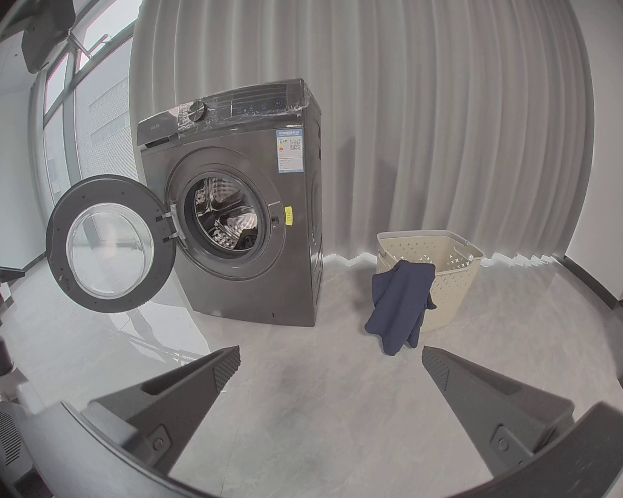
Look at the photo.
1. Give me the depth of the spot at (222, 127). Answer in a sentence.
The camera is 0.447 m from the spot at (222, 127).
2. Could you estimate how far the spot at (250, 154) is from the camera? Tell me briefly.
0.481 m from the camera.
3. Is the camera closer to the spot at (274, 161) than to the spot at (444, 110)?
yes
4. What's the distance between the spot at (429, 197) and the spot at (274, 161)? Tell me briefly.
roughly 0.871 m
